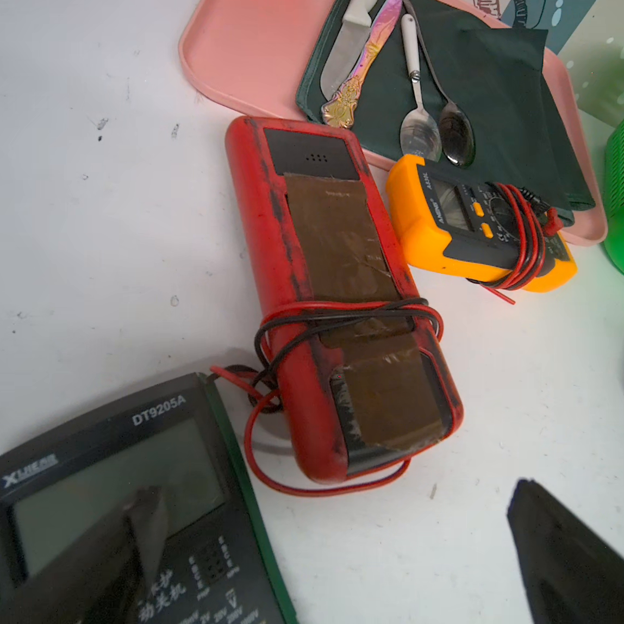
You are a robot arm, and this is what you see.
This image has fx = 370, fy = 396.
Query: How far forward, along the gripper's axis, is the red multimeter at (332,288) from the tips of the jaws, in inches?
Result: 3.8 inches in the pointing direction.
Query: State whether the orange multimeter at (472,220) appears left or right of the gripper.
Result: Right, judging by the image.
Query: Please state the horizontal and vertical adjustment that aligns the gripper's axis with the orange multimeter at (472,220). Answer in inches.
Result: Shift 3.3 inches to the right and 0.9 inches up.
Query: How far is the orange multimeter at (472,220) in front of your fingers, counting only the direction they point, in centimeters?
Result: That'd be 15.9 centimeters.
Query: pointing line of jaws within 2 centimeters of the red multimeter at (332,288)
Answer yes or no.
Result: Yes
